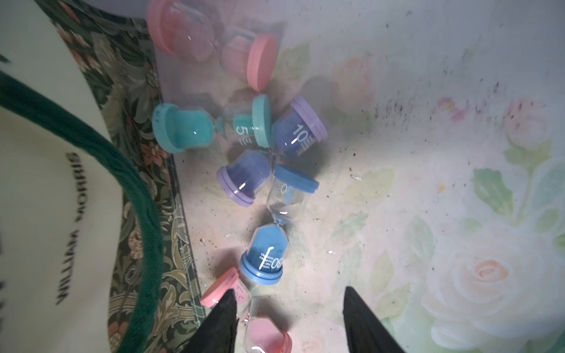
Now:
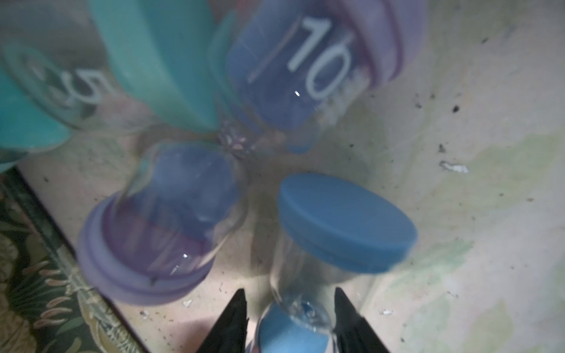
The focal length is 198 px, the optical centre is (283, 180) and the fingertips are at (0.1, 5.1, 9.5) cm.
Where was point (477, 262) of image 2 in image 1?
[371, 225]
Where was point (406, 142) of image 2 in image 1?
[336, 164]
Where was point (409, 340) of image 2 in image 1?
[342, 273]
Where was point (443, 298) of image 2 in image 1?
[357, 245]
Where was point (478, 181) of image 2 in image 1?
[366, 185]
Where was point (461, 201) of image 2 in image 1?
[360, 193]
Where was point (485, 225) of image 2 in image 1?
[371, 206]
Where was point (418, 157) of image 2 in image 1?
[341, 171]
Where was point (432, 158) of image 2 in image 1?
[347, 172]
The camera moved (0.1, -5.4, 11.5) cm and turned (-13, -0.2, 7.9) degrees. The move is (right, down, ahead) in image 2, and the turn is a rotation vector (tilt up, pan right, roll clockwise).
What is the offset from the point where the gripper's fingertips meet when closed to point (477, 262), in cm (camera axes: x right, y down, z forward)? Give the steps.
Match in image 1: (371, 225)
Lens distortion: small
Corrected for the turn = (371, 225) rotated by (13, 0.2, -7.9) degrees = (372, 167)
Shift in x = 372 - 477 = -105 px
Pixels from centre = 372 - 283 = 89 px
Depth = (focal length · move right - pixels from centre · move ahead) / shift = (198 · 0.1 - 89 · 11.5) / (-105) = (19.8 - 1023.5) / (-105) = -1003.7 / (-105) = 9.6 cm
Right of the camera ≈ 9.5 cm
Down from the camera ≈ 3.7 cm
From the fingertips = (right, down, depth) - fingertips = (9.5, 3.7, 9.6) - (0.1, 5.1, 9.5) = (9.4, -1.4, 0.1) cm
Would closing now pinch that exact spot? no
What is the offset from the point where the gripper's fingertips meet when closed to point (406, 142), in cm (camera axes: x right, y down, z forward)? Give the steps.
Match in image 1: (336, 164)
Lens distortion: small
Corrected for the turn = (336, 164) rotated by (13, 0.2, -7.9) degrees = (333, 109)
Shift in x = 333 - 406 = -73 px
Pixels from centre = 333 - 283 = 50 px
Depth = (focal length · move right - pixels from centre · move ahead) / shift = (198 · 0.1 - 50 · 11.5) / (-73) = (19.8 - 575) / (-73) = -555.2 / (-73) = 7.6 cm
Right of the camera = (x - centre x) · depth / focal length = (406 - 283) · 7.6 / 198 = 4.7 cm
Down from the camera = (y - centre y) · depth / focal length = (142 - 180) · 7.6 / 198 = -1.5 cm
From the fingertips = (right, down, depth) - fingertips = (4.7, -1.5, 7.6) - (0.1, 5.1, 9.5) = (4.6, -6.6, -1.9) cm
Would closing now pinch that exact spot? no
